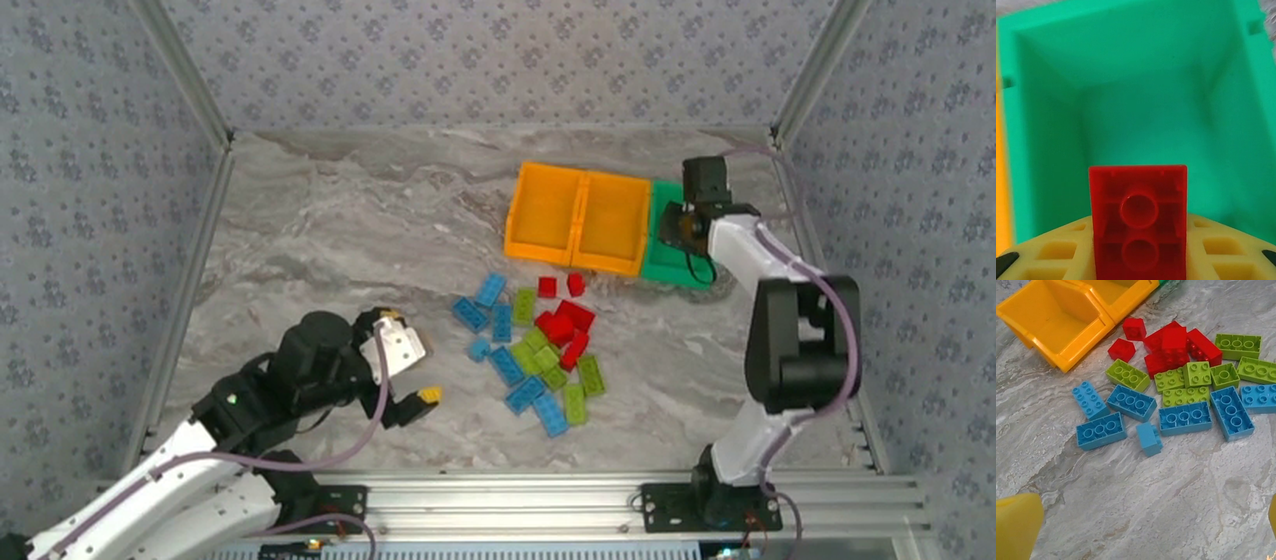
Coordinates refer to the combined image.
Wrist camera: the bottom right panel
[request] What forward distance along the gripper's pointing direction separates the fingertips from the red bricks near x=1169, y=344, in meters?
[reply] I'd say 0.249 meters.
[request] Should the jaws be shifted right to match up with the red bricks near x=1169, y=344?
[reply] yes
